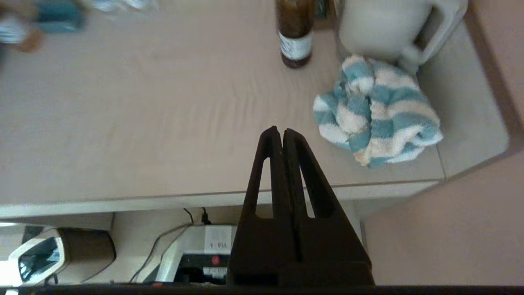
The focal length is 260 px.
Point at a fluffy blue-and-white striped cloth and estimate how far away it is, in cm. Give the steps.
Location: (375, 116)
Edge pixels: (336, 83), (422, 150)
Span in the image = √((422 − 336)² + (150 − 83)²) = 109 px
Real span ≈ 18.1 cm
Distance from the camera = focal length × real span / span in the image = 260 × 18.1 / 109 = 43.2 cm
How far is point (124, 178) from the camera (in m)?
0.54
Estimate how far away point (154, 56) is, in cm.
64.0
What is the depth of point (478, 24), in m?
0.36
